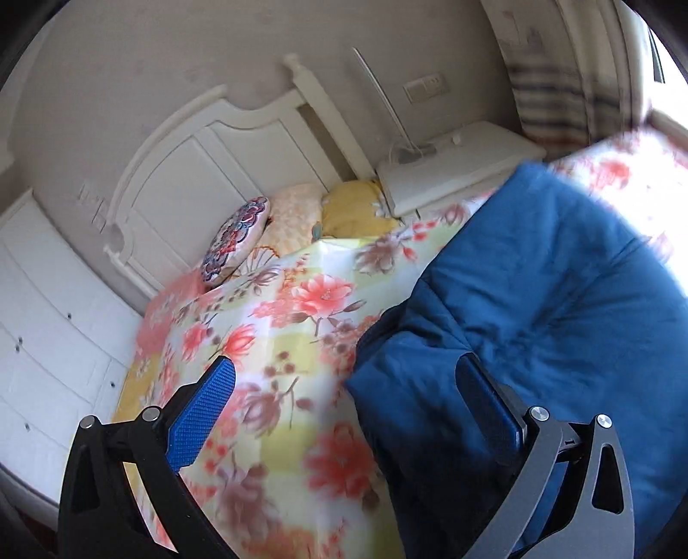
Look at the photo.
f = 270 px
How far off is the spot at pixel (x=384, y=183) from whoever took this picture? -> Roughly 86.0 centimeters from the viewpoint.
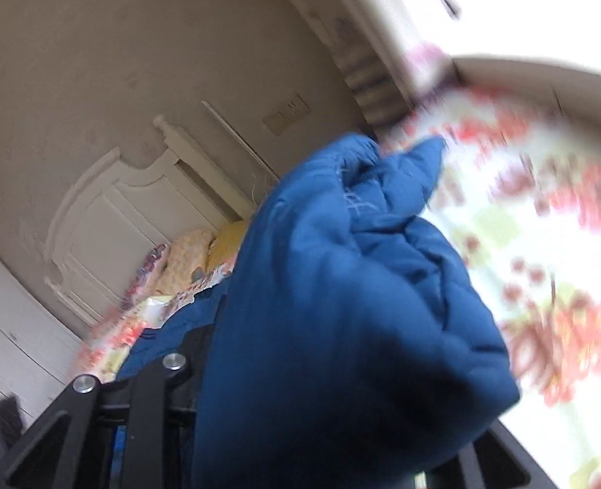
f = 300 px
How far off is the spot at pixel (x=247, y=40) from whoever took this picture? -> Roughly 93.7 centimeters from the viewpoint.
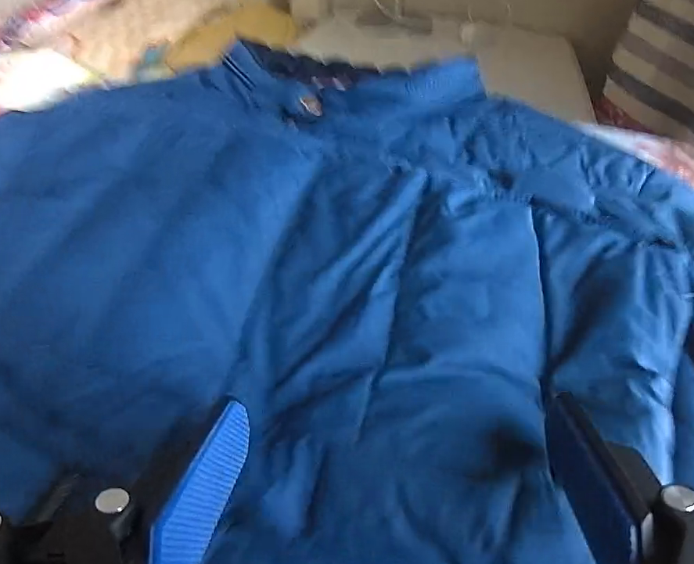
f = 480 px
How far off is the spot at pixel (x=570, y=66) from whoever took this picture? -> Roughly 74.7 centimeters from the viewpoint.
